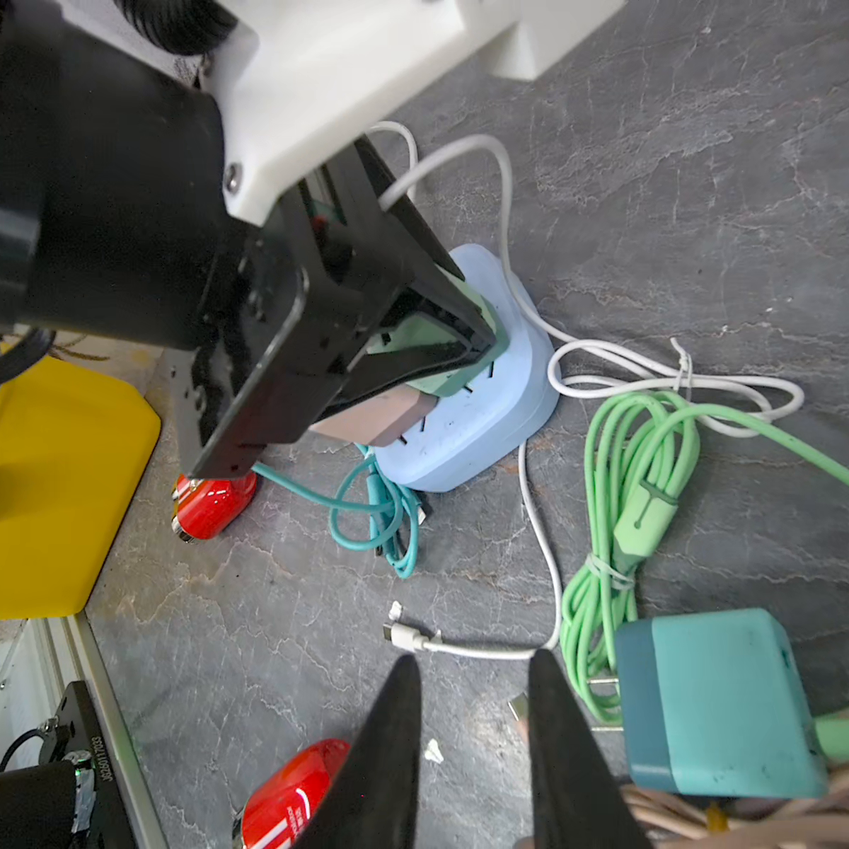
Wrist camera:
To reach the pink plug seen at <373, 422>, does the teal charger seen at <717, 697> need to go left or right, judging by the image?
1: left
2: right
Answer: 1
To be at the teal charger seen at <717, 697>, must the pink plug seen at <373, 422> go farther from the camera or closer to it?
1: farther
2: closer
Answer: 2
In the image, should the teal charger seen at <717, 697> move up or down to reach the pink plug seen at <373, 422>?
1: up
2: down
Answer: 1
